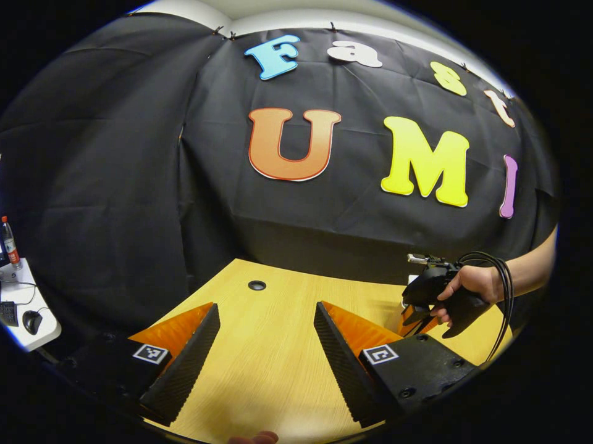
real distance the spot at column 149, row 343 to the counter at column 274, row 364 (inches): 13.2
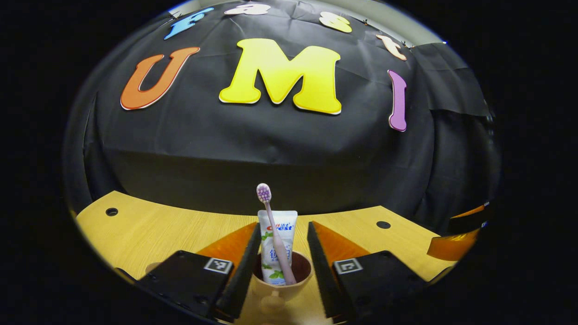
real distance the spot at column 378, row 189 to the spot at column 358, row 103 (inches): 16.7
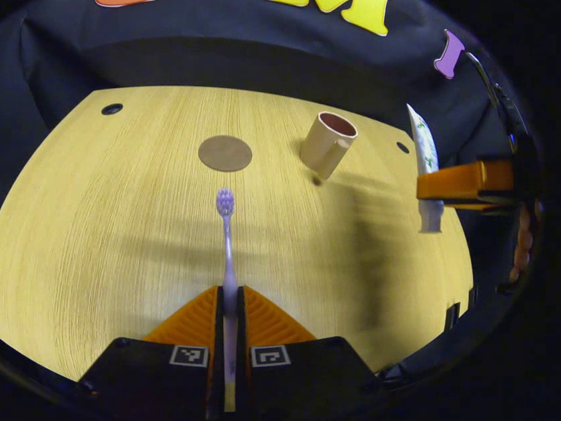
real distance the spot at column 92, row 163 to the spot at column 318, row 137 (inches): 14.9
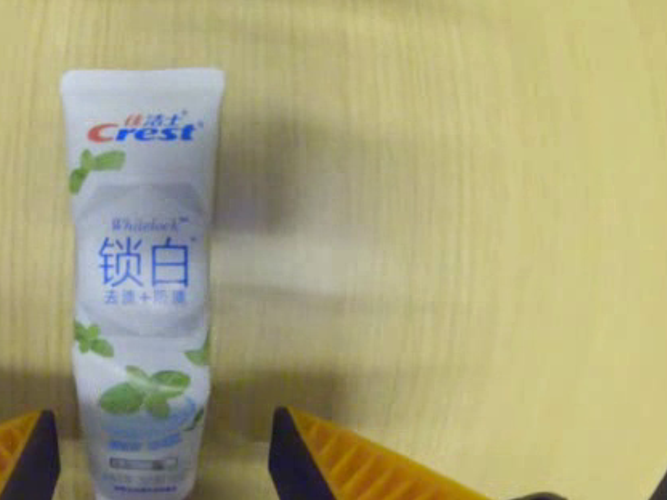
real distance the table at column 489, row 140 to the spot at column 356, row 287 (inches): 2.7
